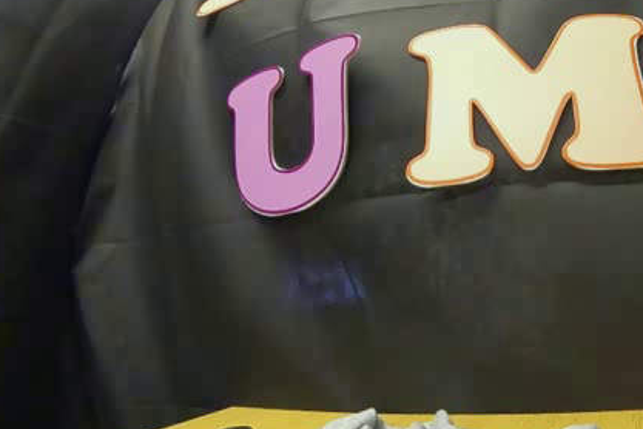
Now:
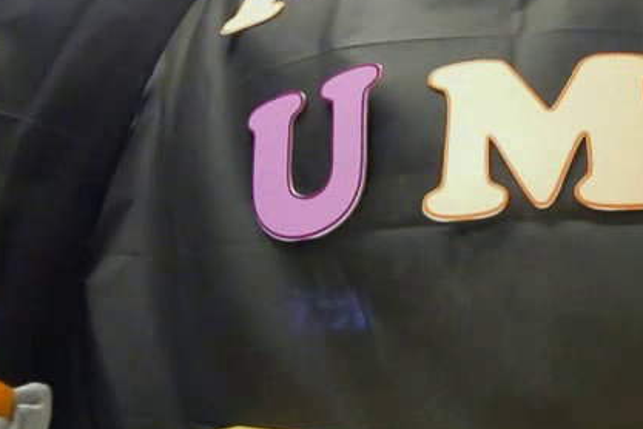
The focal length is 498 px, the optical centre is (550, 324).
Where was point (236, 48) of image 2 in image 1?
[213, 29]
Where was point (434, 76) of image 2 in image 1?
[414, 43]
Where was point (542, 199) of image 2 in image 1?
[528, 161]
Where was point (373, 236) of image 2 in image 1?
[359, 207]
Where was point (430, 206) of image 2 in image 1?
[415, 172]
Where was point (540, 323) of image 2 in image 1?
[531, 288]
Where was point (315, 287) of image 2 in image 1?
[302, 261]
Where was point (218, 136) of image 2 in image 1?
[198, 117]
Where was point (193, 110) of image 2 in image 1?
[172, 93]
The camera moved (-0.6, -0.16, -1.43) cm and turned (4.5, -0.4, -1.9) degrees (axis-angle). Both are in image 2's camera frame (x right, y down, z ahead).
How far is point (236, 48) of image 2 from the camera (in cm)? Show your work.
Match in image 1: (213, 29)
Lens distortion: too large to triangulate
Depth ≈ 73.7 cm
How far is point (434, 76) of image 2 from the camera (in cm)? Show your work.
Match in image 1: (414, 43)
Lens distortion: too large to triangulate
Depth ≈ 68.1 cm
